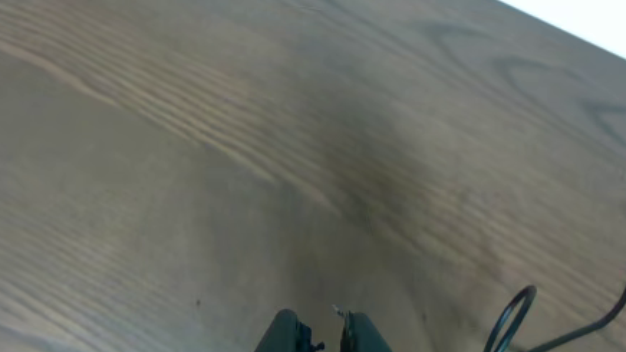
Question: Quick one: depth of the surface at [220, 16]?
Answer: Around 48.0 cm.

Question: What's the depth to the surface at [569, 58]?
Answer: I'd say 53.3 cm.

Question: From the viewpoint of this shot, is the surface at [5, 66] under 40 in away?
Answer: yep

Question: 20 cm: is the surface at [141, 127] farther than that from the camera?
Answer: yep

